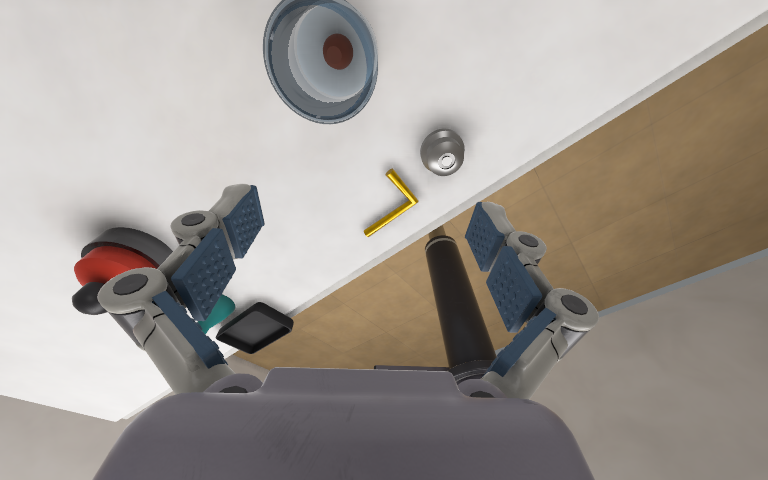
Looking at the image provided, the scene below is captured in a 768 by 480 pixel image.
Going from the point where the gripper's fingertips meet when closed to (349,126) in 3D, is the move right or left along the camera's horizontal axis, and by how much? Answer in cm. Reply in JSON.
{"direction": "left", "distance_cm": 2.9}

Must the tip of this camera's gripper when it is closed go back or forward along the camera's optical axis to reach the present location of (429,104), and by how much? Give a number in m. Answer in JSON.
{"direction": "forward", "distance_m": 0.139}

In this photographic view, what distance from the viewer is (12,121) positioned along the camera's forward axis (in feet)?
0.921

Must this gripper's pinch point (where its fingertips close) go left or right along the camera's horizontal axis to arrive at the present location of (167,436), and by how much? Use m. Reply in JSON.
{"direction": "left", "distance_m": 0.024}

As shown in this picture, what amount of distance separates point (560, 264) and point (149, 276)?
6.340 ft

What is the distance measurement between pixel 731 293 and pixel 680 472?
1.064 meters

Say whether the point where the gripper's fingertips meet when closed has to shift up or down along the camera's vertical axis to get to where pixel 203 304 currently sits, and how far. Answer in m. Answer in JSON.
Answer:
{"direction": "down", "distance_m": 0.036}

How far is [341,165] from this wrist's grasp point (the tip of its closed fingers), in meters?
0.197

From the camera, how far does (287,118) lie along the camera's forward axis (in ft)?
0.932

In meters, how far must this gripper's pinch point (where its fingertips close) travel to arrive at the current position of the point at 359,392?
0.098

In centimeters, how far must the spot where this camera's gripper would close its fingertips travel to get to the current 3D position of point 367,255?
27.0

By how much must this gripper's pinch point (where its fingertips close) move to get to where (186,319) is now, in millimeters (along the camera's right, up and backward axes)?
(-44, -35, 68)

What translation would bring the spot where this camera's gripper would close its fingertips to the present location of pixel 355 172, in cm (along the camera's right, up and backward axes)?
(-2.6, 6.6, -18.4)

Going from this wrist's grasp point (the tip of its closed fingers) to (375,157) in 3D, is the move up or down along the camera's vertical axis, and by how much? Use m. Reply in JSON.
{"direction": "up", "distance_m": 0.080}

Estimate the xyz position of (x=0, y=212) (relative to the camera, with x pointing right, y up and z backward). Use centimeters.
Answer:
(-49.0, 3.5, -34.8)

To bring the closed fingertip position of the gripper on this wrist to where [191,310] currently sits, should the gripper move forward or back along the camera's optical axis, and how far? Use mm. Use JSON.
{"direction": "back", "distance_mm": 48}

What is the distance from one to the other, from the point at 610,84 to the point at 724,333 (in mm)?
2248

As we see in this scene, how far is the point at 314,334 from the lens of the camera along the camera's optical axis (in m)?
2.057

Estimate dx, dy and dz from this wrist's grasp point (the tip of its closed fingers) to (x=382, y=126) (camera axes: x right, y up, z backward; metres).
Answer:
(0.006, 0.107, -0.152)

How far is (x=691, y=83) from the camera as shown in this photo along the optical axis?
1044mm
